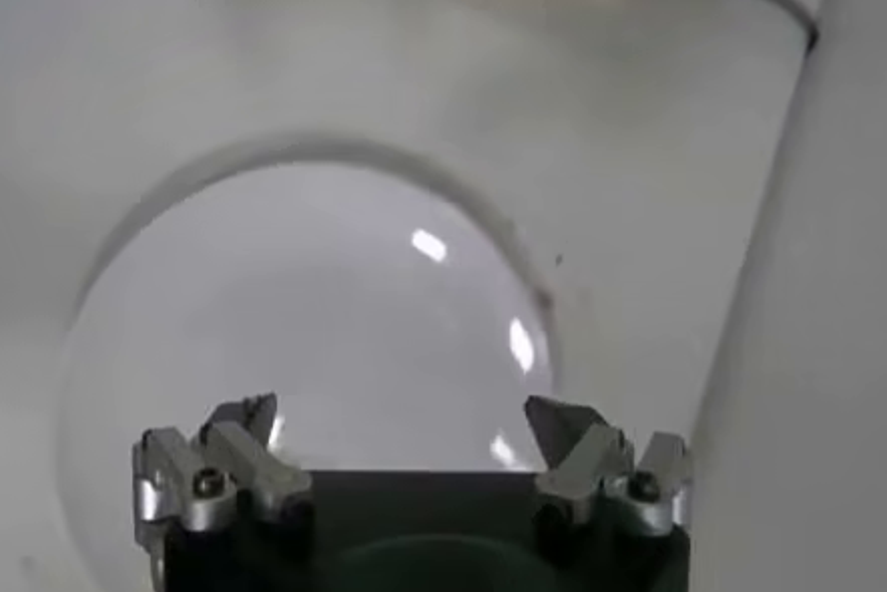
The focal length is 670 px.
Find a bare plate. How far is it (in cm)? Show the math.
Location: (308, 306)
Edges: (67, 393), (525, 290)
Size in pixels = √((525 − 67)² + (393 − 290)²) = 469 px
Physical size ≈ 28.9 cm
Distance = focal length × physical size / size in pixels = 670 × 28.9 / 469 = 41.3 cm
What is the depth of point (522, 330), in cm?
44.8
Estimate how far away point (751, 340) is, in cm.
49.5
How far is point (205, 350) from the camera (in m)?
0.41
